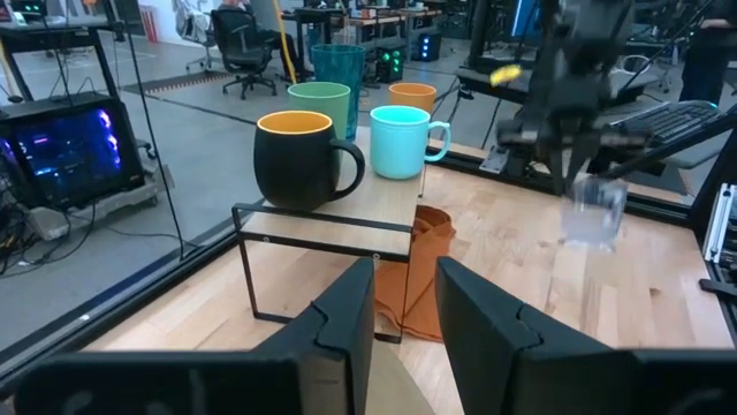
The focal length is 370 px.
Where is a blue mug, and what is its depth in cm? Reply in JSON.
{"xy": [403, 126], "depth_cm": 50.2}
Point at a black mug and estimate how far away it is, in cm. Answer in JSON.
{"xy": [295, 145], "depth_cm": 40.6}
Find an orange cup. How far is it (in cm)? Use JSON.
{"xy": [408, 93], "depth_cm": 65.2}
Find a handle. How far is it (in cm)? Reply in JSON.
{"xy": [339, 144], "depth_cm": 42.7}
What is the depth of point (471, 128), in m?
2.481
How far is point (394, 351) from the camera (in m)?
0.473
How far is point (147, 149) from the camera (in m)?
2.742
